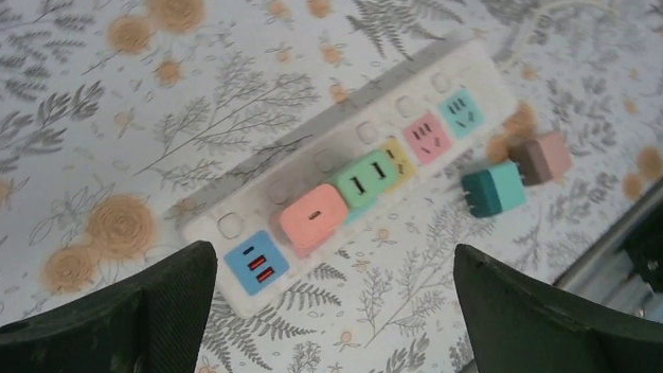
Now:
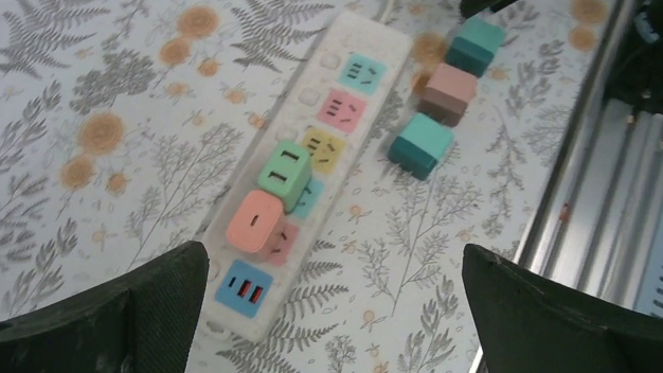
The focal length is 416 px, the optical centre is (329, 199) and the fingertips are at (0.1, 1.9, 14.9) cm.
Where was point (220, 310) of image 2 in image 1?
[224, 273]
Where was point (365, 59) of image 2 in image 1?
[471, 101]
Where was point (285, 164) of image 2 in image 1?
[369, 176]
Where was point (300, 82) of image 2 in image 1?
[404, 86]
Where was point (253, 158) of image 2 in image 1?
[325, 137]
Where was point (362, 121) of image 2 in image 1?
[439, 160]
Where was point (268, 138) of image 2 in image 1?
[349, 125]
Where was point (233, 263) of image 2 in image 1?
[258, 232]
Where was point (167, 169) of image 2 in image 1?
[228, 89]
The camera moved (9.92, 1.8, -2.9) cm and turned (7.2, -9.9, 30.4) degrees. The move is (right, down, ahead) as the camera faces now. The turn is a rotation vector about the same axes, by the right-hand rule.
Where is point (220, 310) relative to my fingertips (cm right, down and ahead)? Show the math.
In image 1: (224, 273)
Lens distortion: small
Without the rotation = (224, 273) rotated by (-7.2, 9.9, -30.4) degrees = (358, 350)
Parallax in x = 358 − 220 = 138 px
Pixels from centre = 358 − 329 = 29 px
Depth = (focal length × move right − pixels from centre × move ahead) / parallax = (416 × 9.92 − 29 × (-2.9)) / 138 = (4126.72 − (-84.1)) / 138 = 4210.82 / 138 = 30.5 cm
Right of the camera = (x − centre x) × depth / focal length = (220 − 329) × 30.5 / 416 = -8.0 cm
Down from the camera = (y − centre y) × depth / focal length = (310 − 199) × 30.5 / 416 = 8.1 cm
From the fingertips = (right, down, depth) − fingertips = (-8.0, 8.1, 30.5) − (0.1, 1.9, 14.9) = (-8.1, 6.2, 15.6) cm
Would closing now pinch that exact spot? no
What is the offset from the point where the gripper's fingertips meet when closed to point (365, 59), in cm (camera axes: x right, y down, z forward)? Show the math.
In image 1: (471, 101)
Lens distortion: small
Without the rotation = (471, 101) rotated by (-7.2, 9.9, -30.4) degrees = (487, 70)
Parallax in x = 487 − 365 = 122 px
Pixels from centre = 487 − 329 = 158 px
Depth = (focal length × move right − pixels from centre × move ahead) / parallax = (416 × 9.92 − 158 × (-2.9)) / 122 = (4126.72 − (-458.2)) / 122 = 4584.92 / 122 = 37.6 cm
Right of the camera = (x − centre x) × depth / focal length = (365 − 329) × 37.6 / 416 = 3.3 cm
Down from the camera = (y − centre y) × depth / focal length = (59 − 199) × 37.6 / 416 = -12.7 cm
From the fingertips = (right, down, depth) − fingertips = (3.3, -12.7, 37.6) − (0.1, 1.9, 14.9) = (3.2, -14.6, 22.7) cm
Would closing now pinch that exact spot? no
